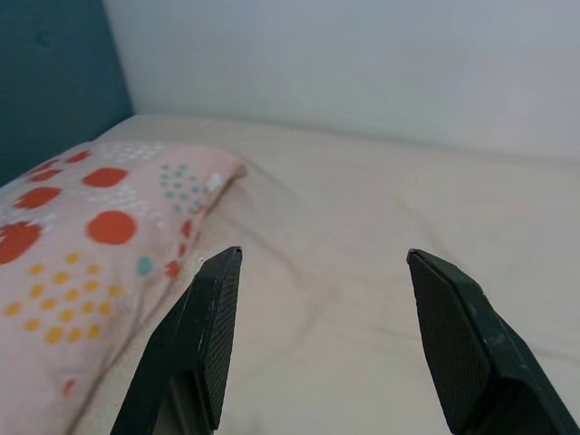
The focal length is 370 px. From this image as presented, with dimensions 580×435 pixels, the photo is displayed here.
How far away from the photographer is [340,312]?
1.721ft

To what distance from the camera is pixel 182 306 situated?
8.0 centimetres

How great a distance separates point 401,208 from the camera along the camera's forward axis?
2.313 feet

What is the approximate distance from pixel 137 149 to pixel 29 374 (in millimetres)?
391

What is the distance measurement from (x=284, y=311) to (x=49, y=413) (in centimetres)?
28.6

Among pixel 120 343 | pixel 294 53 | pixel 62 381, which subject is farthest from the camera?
pixel 294 53

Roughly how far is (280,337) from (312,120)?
602 mm

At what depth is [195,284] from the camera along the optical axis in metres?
0.086

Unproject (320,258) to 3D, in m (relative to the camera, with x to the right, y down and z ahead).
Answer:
(0.049, 0.073, 0.605)

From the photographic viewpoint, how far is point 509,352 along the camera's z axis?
2.69 inches

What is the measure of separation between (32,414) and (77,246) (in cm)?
17.4

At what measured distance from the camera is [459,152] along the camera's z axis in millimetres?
864

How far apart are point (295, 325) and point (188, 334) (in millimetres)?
455

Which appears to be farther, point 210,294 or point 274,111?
point 274,111

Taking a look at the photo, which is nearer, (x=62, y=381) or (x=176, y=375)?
(x=176, y=375)

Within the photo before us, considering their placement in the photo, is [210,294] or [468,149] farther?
[468,149]

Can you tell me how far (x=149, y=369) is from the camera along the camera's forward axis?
6.7 centimetres

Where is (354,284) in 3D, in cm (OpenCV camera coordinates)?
(9.9, 10.7, 56.4)

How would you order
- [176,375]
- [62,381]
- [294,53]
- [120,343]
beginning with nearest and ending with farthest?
[176,375] → [62,381] → [120,343] → [294,53]

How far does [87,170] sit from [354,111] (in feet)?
1.970

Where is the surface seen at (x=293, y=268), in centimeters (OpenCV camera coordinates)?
(0.5, 8.7, 58.8)

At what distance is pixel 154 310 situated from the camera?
51.6 centimetres

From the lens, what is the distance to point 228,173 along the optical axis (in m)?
0.715
